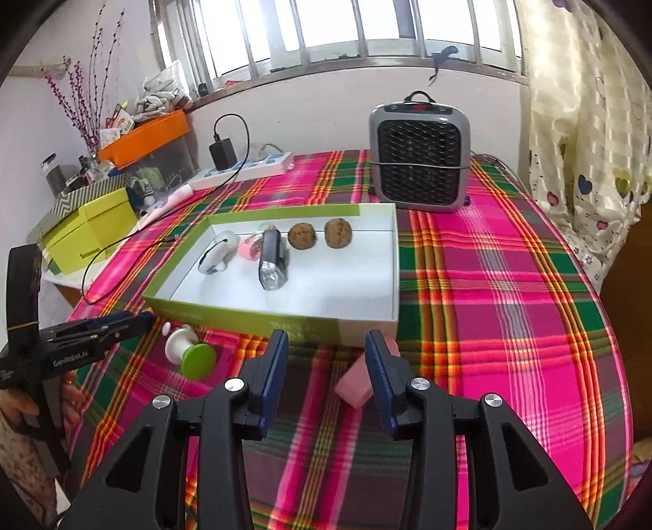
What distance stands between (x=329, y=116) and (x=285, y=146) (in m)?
0.14

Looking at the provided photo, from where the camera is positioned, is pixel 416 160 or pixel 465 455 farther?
pixel 416 160

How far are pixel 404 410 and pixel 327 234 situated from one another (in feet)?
0.65

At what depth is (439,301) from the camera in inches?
7.55

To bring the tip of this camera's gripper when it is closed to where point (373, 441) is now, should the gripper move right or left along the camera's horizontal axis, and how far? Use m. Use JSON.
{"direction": "right", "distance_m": 0.029}

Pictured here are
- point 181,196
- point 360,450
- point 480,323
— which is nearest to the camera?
point 360,450

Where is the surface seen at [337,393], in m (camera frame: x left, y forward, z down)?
(-0.008, 0.139, 0.072)

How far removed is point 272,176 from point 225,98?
1.069ft

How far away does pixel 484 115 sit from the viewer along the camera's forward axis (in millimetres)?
422

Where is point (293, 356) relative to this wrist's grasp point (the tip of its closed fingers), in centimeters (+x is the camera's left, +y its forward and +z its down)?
(2.4, 4.9, 2.5)

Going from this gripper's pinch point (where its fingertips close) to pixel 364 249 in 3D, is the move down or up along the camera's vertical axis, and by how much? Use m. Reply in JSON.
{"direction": "up", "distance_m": 0.061}

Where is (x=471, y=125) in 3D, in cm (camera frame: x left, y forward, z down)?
(-35.5, 45.0, -35.5)

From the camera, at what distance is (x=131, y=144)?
0.42m

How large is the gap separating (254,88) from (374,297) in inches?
23.94

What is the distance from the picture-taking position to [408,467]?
0.355 ft

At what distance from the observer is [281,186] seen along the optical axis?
0.42m

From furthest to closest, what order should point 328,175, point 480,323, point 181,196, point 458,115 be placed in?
point 181,196
point 328,175
point 458,115
point 480,323

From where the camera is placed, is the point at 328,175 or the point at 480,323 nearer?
the point at 480,323

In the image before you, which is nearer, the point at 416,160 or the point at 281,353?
the point at 281,353

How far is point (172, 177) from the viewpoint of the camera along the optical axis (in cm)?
56.2

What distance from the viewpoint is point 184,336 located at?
0.17 m

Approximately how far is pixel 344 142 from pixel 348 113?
3.01 inches

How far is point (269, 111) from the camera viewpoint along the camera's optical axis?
0.54 m

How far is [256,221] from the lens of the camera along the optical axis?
296 millimetres

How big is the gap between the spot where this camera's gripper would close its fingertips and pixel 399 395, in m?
0.06

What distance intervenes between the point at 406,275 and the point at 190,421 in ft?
0.66

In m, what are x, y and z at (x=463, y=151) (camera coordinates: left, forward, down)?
(-0.149, 0.215, -0.130)
